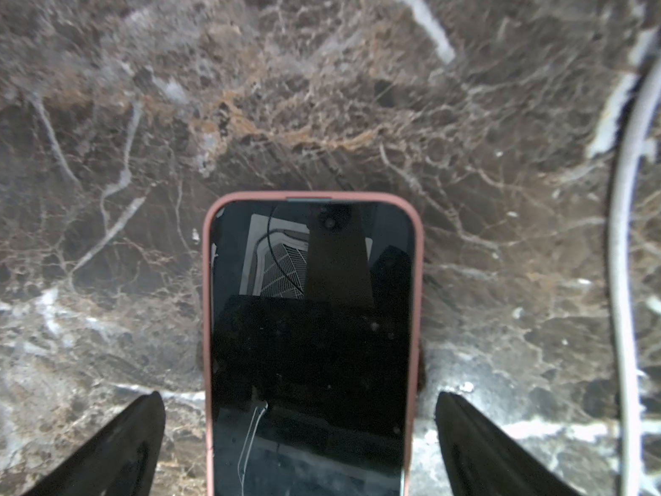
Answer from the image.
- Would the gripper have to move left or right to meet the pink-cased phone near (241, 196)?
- Left.
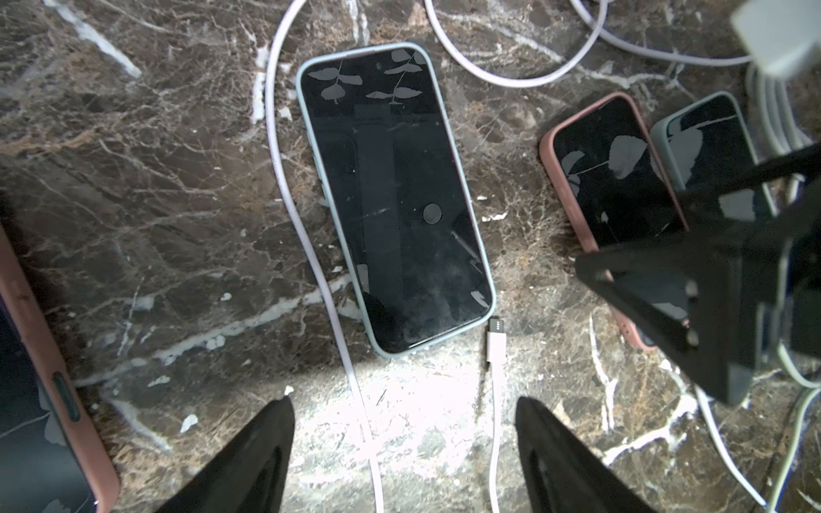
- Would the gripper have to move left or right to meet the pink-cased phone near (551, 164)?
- Right.
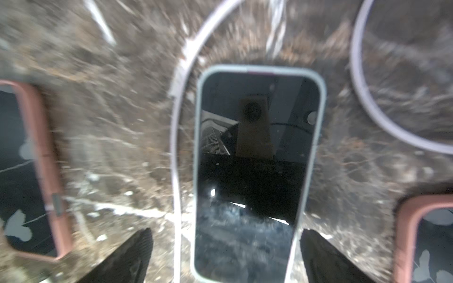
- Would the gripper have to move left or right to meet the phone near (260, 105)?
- Right.
